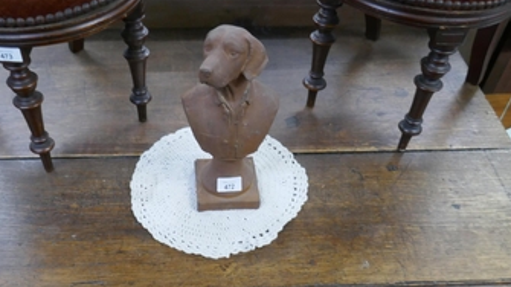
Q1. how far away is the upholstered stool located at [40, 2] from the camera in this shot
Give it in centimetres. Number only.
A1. 98.4

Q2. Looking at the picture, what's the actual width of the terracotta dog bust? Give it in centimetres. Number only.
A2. 11.8

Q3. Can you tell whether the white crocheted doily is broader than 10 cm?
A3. Yes.

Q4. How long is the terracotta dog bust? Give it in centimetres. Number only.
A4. 24.7

